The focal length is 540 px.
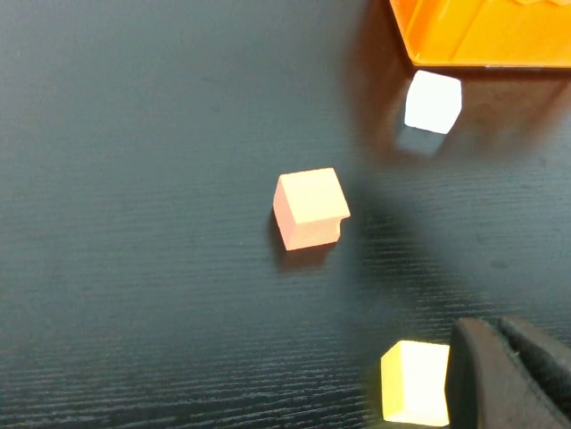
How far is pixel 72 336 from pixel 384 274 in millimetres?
195

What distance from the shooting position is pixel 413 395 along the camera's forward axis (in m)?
0.280

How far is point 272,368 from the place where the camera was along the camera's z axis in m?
0.312

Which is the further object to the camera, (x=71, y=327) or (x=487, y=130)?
(x=487, y=130)

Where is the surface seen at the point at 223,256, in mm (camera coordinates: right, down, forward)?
(-37, 22, 344)

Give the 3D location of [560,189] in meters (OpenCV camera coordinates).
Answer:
(0.215, -0.025, 0.420)

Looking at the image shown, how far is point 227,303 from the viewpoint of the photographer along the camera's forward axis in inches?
12.93

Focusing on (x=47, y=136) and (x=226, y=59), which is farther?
(x=226, y=59)

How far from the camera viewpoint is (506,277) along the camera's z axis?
37.1 centimetres

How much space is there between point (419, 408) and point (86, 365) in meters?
0.180

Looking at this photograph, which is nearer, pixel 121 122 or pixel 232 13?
pixel 121 122

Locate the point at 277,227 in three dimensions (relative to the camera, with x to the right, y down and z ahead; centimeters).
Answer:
(-0.3, 0.4, 36.2)

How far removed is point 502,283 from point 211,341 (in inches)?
7.86

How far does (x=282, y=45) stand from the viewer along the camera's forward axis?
456 millimetres

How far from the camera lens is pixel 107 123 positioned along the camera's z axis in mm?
386

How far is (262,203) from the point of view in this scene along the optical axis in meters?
0.370

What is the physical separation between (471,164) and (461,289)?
11.1cm

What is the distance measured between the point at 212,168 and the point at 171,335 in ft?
0.406

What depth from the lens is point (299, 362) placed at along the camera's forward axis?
1.037 ft

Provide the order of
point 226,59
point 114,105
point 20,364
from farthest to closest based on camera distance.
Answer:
point 226,59 > point 114,105 > point 20,364

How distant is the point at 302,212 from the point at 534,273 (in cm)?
17.4

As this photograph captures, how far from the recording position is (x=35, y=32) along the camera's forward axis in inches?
16.62

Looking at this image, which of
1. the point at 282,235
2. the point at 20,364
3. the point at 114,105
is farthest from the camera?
the point at 114,105
